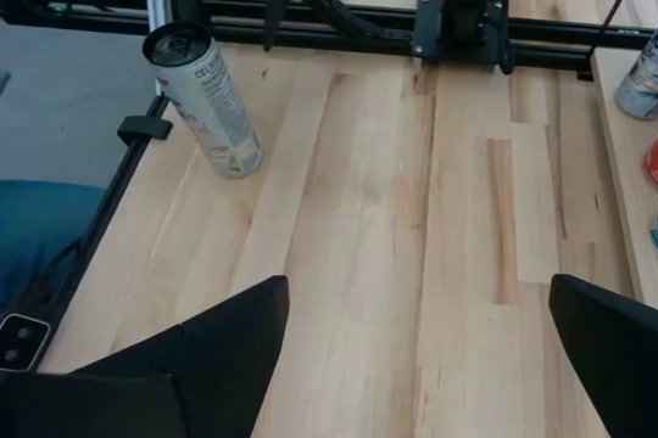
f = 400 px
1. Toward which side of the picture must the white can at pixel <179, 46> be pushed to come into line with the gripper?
right
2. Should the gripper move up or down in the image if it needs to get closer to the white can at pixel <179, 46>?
up
